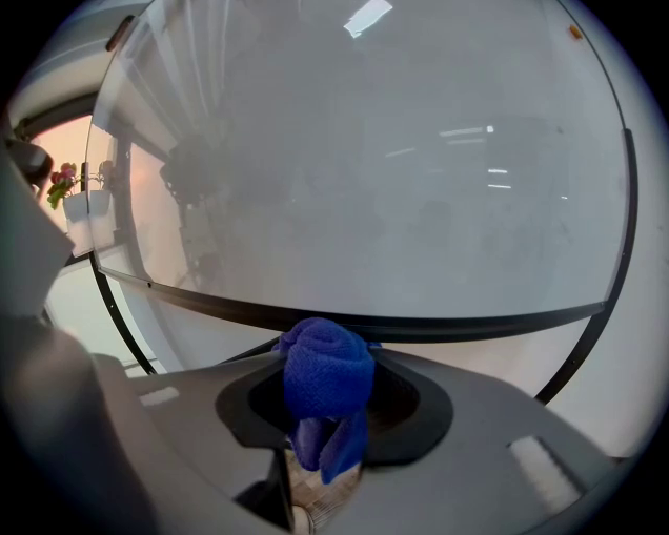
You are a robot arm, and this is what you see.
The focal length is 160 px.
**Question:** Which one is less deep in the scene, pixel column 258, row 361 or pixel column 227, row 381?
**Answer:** pixel column 227, row 381

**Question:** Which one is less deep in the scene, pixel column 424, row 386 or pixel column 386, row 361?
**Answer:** pixel column 424, row 386

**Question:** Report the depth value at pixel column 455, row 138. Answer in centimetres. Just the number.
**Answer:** 7.9

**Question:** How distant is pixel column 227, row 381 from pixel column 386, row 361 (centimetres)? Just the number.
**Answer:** 7.8

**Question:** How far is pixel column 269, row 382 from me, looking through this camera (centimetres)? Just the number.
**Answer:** 6.2

